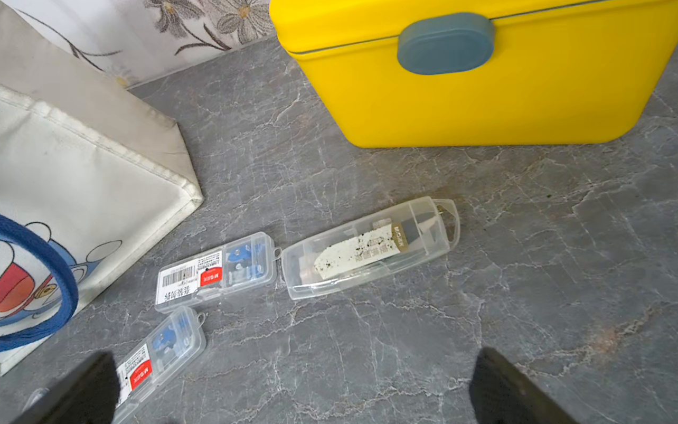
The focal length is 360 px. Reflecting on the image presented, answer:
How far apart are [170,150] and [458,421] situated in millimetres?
346

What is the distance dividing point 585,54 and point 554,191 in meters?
0.096

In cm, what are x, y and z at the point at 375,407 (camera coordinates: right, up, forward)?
(2.1, -11.8, 25.3)

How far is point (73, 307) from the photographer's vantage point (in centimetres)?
29.5

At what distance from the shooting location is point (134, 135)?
0.332m

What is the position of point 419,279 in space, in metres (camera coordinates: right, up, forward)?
(0.055, -0.043, 0.274)

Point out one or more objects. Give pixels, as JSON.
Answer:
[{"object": "clear compass case", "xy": [371, 248]}]

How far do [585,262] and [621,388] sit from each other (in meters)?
0.063

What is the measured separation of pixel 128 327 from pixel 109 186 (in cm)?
14.3

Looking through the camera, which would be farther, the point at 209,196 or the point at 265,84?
the point at 265,84

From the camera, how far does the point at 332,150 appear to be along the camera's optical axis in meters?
0.346

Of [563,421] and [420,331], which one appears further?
[420,331]

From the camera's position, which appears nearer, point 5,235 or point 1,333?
point 5,235

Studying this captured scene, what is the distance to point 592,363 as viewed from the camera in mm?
228

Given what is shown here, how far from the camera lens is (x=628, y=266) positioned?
0.781ft

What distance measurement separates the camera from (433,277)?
272mm

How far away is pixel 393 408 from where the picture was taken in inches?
9.83

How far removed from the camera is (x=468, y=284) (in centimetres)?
26.2
